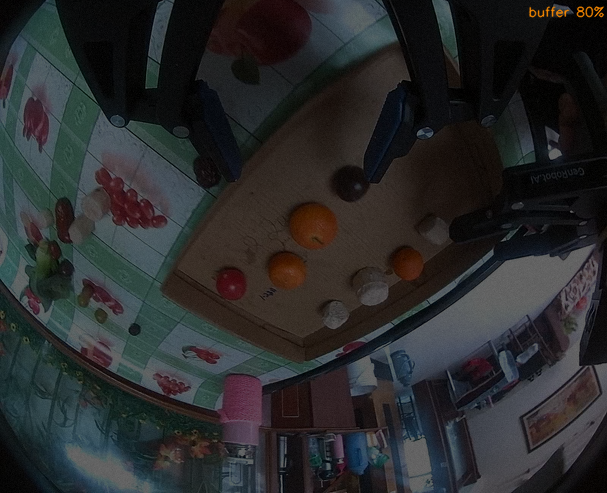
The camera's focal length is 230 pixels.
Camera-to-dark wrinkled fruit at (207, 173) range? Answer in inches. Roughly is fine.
6
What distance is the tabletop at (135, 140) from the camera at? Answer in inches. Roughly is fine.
6
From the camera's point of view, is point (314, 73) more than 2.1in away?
Yes
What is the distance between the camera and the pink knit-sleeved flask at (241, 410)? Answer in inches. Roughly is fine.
13
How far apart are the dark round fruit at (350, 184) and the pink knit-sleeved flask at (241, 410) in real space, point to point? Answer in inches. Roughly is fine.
16
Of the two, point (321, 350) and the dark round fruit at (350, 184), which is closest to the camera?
dark round fruit at (350, 184)
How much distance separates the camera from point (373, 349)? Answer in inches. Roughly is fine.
13
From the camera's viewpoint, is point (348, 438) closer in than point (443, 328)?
Yes
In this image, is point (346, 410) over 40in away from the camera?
Yes
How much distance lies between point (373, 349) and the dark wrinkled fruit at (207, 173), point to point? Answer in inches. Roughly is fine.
13
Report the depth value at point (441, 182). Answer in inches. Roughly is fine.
7
